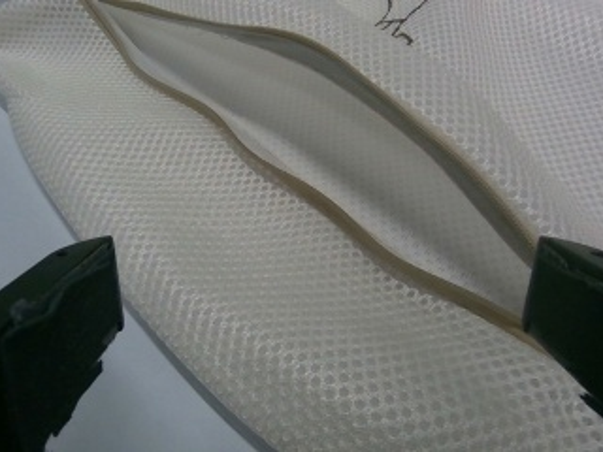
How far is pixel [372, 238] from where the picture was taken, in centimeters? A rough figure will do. 15 cm
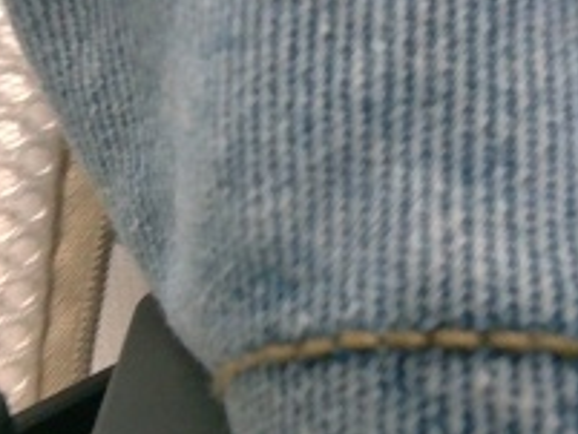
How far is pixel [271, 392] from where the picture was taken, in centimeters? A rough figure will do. 5 cm
